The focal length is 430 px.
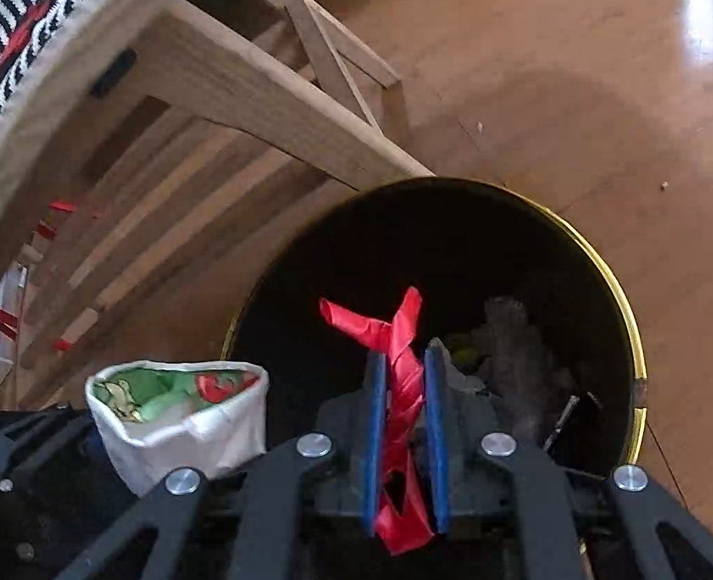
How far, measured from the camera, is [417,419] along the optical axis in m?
0.12

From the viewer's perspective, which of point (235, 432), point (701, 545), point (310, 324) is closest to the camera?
point (701, 545)

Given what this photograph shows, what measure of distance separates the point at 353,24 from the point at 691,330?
0.83m

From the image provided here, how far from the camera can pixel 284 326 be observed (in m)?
0.30

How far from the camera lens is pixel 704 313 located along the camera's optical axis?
1.119 ft

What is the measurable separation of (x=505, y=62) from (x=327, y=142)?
46.6cm

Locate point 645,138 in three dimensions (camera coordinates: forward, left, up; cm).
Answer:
(42.8, -36.6, 19.1)

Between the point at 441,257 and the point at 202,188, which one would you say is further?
the point at 202,188

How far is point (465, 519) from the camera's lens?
2.54 inches

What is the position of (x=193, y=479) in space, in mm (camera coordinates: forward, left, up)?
(69, 31, -35)

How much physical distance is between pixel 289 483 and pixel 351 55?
2.067 feet

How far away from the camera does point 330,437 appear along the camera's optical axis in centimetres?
8.3

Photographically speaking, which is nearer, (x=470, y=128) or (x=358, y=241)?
(x=358, y=241)

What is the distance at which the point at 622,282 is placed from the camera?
1.305 feet

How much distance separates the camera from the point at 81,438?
5.92 inches

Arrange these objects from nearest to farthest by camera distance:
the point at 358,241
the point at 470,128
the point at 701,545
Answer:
1. the point at 701,545
2. the point at 358,241
3. the point at 470,128

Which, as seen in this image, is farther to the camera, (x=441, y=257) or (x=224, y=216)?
(x=224, y=216)

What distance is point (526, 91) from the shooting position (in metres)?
0.53

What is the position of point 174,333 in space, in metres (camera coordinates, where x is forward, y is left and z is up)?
(0.657, 0.301, -0.074)

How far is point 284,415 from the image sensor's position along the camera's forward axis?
0.30 m

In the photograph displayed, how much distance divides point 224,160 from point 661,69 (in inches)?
23.98

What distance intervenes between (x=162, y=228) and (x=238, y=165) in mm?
113

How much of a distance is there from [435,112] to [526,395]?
0.45 metres
